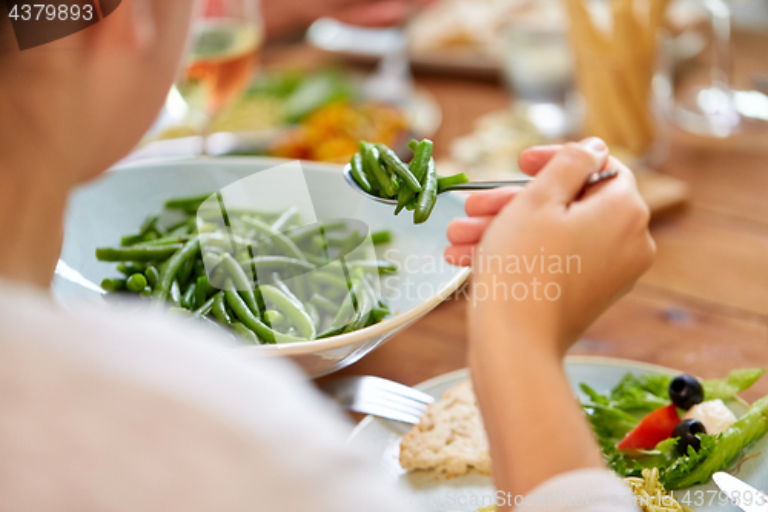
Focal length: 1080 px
How wide should I open the fingers to get around the green bean at (x=137, y=252), in inches?
=> 0.3in.
I'm curious how wide the slice of bread at (x=449, y=437) is. I need it in inches.
=> 2.4in.
Straight-line distance, the green bean at (x=137, y=252) to the slice of bread at (x=449, y=437), in inches?
=> 9.9in.
Camera-to-slice of bread at (x=449, y=437) range, in inches?
=> 28.3in.
